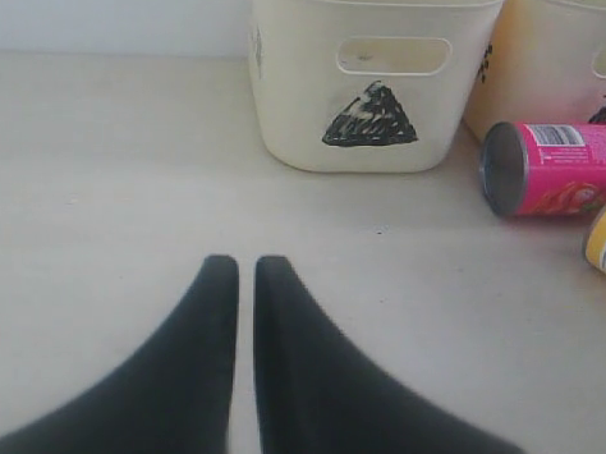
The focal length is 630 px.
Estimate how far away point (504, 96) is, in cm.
51.2
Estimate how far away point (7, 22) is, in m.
0.642
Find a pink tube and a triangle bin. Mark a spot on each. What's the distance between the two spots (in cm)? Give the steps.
Pink tube: pixel (575, 168), depth ≈ 42.5 cm
Triangle bin: pixel (373, 55), depth ≈ 57.0 cm
Difference across the image ≈ 14.5 cm
Depth difference = 57.0 - 42.5 = 14.5 cm
Total distance = sqrt(difference across the image^2 + depth difference^2) = sqrt(14.5^2 + 14.5^2) = 20.5 cm
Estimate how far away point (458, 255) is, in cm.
42.6
